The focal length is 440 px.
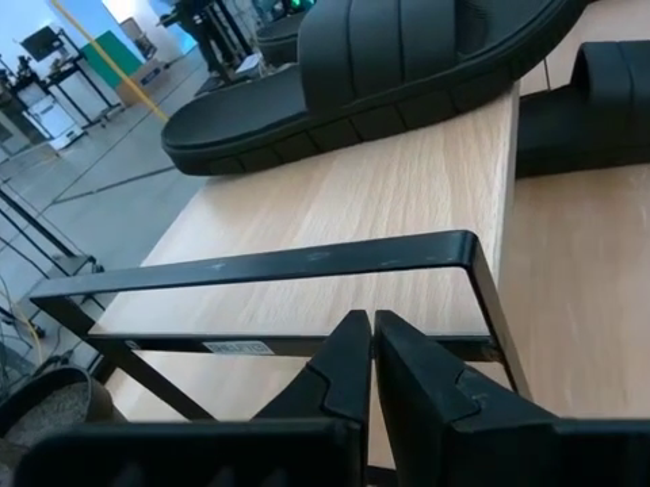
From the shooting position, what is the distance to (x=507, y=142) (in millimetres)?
187

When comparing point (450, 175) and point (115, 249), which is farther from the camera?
point (115, 249)

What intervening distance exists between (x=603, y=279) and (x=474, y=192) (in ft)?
0.55

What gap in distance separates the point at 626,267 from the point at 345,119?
0.20m

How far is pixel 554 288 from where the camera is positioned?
11.41 inches

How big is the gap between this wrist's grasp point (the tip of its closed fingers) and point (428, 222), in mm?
73

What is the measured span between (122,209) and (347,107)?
3223mm

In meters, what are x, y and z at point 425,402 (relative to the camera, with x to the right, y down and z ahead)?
(0.015, 0.024, 0.065)

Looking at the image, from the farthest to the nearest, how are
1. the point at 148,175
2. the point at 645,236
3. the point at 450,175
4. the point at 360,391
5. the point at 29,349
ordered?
the point at 148,175, the point at 29,349, the point at 645,236, the point at 450,175, the point at 360,391

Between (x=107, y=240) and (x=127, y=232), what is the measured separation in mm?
175

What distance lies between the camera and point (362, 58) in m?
0.22

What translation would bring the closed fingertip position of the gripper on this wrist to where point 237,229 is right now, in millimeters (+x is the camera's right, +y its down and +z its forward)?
(-57, -28, 126)

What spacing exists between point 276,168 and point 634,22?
478 millimetres

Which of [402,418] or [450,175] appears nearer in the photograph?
[402,418]

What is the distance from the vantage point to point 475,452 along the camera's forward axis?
49 millimetres

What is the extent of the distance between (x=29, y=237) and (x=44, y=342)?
0.90 m

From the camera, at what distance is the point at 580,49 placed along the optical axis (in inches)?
13.51

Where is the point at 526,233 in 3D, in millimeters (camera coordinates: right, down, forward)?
(155, -8, 337)

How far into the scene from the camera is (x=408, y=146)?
22.1 centimetres

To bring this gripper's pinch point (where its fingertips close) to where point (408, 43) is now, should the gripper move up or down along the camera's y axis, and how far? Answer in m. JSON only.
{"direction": "up", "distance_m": 0.116}

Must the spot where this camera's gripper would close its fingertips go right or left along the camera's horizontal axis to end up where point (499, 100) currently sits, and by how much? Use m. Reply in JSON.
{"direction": "right", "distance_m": 0.075}

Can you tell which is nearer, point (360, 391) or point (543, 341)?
point (360, 391)

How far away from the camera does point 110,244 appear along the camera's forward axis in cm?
274.2

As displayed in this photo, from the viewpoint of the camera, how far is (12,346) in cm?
234.7

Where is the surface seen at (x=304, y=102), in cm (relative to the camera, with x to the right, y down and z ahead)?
(-1.2, -7.8, 24.3)

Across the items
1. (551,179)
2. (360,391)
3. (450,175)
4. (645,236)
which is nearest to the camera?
(360,391)

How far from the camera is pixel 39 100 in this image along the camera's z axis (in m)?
4.41
